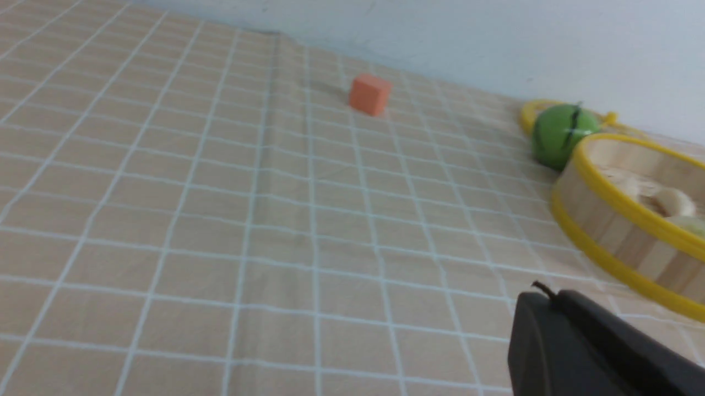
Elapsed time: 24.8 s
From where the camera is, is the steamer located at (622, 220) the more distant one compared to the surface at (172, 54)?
no

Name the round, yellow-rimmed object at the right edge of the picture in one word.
basket

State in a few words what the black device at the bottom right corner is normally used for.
grasping objects

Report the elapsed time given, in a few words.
24.8 s

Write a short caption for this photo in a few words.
Gripper above a tile-patterned surface

